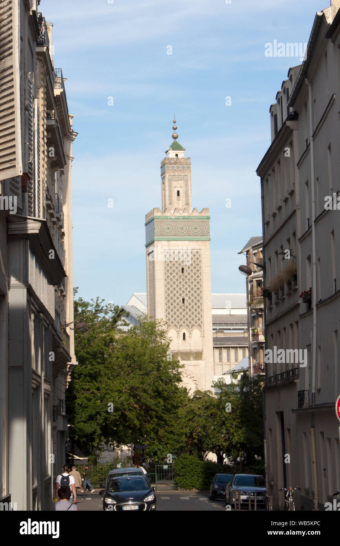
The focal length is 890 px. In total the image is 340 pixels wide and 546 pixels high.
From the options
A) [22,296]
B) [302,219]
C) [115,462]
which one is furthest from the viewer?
[115,462]

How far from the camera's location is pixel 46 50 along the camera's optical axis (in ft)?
82.1

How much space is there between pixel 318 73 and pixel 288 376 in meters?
10.6

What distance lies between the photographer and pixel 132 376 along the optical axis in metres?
50.8

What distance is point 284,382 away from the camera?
30.9 m

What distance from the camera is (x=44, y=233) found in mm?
17500

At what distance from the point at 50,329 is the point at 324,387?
761 cm

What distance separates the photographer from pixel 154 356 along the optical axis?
55.6 metres

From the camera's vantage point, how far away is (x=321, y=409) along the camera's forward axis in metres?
23.2

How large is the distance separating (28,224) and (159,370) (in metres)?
39.4

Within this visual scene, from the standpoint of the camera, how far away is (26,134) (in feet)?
59.3

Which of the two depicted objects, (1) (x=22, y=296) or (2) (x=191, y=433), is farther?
(2) (x=191, y=433)

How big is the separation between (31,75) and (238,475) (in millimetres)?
17266

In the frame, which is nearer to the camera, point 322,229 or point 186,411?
point 322,229

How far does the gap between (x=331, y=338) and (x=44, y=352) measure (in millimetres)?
7466

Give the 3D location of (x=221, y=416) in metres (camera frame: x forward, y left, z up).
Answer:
(53.47, -3.12, -8.64)

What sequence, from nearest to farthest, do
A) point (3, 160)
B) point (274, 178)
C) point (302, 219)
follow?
point (3, 160) < point (302, 219) < point (274, 178)

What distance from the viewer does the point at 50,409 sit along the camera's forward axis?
24156 mm

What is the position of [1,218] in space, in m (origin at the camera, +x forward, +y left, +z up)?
(14.53, 2.77, 0.89)

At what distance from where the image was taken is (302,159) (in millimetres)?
28234

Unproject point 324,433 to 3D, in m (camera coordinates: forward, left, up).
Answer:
(23.86, -4.15, -4.31)

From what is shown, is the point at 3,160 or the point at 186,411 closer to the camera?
the point at 3,160

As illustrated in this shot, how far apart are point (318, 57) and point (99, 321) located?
30313 mm
